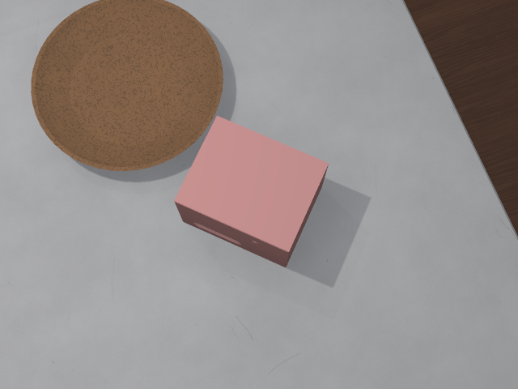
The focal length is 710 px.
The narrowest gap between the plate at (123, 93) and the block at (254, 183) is 1.0 cm.
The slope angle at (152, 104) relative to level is 0°.
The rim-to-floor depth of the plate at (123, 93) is 1.4 cm.
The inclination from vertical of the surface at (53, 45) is 49°.
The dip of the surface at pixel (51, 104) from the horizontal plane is 33°.
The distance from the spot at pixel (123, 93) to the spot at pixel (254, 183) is 13.4 cm.
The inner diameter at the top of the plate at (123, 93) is 12.8 cm.
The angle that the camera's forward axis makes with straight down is 16°.
